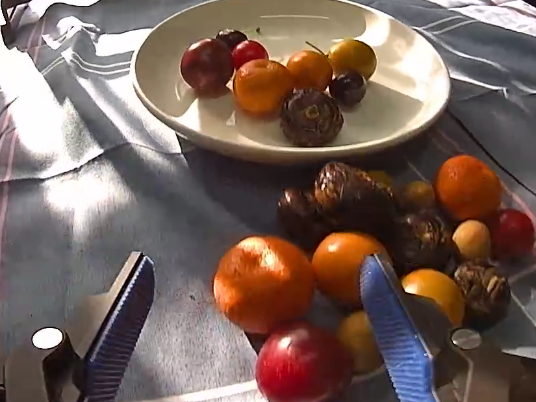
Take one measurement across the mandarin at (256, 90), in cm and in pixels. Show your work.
Physical span ≈ 4.3 cm
Endpoints: (243, 112), (275, 62)
Apparent span = √((275 − 243)² + (112 − 62)²) = 59 px
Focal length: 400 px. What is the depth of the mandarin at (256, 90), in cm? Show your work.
Depth = focal length × physical span ÷ apparent span = 400 × 4.3 ÷ 59 = 29.2 cm
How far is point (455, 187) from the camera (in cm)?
20.8
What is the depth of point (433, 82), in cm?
30.0
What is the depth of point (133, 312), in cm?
9.9
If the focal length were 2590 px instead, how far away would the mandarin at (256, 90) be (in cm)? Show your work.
Depth = focal length × physical span ÷ apparent span = 2590 × 4.3 ÷ 59 = 188.8 cm
